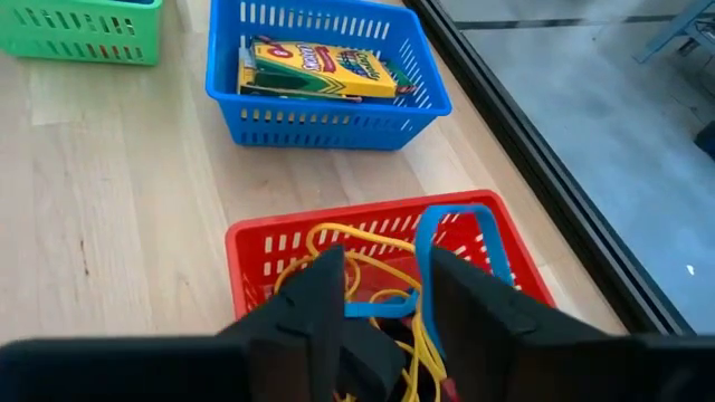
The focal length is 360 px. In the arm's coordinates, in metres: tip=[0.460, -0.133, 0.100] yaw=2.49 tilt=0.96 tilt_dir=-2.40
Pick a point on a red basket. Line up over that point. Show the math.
Red basket: at (264, 239)
Spot straight below the gripper: (325, 339)
Offset right in the image ≈ -0.040 m
Offset up in the image ≈ 0.034 m
Image right, in the arm's axes = (cos(yaw), sin(yaw)) = (cos(2.49), sin(2.49)) = (-0.795, 0.606)
Image up, in the arm's axes = (-sin(yaw), cos(yaw)) = (-0.606, -0.795)
Move = offset right × image right + offset up × image up = -0.040 × (-0.795, 0.606) + 0.034 × (-0.606, -0.795) = (0.011, -0.051) m
Target = tip + move = (0.460, -0.133) + (0.011, -0.051) = (0.471, -0.184) m
Length of the move = √(0.011² + (-0.051)²) = 0.052 m
Already lined up (within 0.02 m)? 0.052 ≥ 0.02, so no
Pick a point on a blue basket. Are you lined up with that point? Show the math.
Blue basket: at (272, 122)
Spot straight below the gripper: (325, 339)
Offset right in the image ≈ -0.047 m
Offset up in the image ≈ 0.119 m
Image right, in the arm's axes = (cos(yaw), sin(yaw)) = (cos(2.49), sin(2.49)) = (-0.795, 0.606)
Image up, in the arm's axes = (-sin(yaw), cos(yaw)) = (-0.606, -0.795)
Move = offset right × image right + offset up × image up = -0.047 × (-0.795, 0.606) + 0.119 × (-0.606, -0.795) = (-0.035, -0.123) m
Target = tip + move = (0.460, -0.133) + (-0.035, -0.123) = (0.425, -0.256) m
Length of the move = √((-0.035)² + (-0.123)²) = 0.128 m
Lined up (within 0.02 m)? 0.128 ≥ 0.02, so no
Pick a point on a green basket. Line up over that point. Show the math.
Green basket: at (103, 31)
Spot straight below the gripper: (325, 339)
Offset right in the image ≈ -0.160 m
Offset up in the image ≈ 0.170 m
Image right, in the arm's axes = (cos(yaw), sin(yaw)) = (cos(2.49), sin(2.49)) = (-0.795, 0.606)
Image up, in the arm's axes = (-sin(yaw), cos(yaw)) = (-0.606, -0.795)
Move = offset right × image right + offset up × image up = -0.160 × (-0.795, 0.606) + 0.170 × (-0.606, -0.795) = (0.024, -0.232) m
Target = tip + move = (0.460, -0.133) + (0.024, -0.232) = (0.484, -0.365) m
Length of the move = √(0.024² + (-0.232)²) = 0.233 m
Already lined up (within 0.02 m)? 0.233 ≥ 0.02, so no
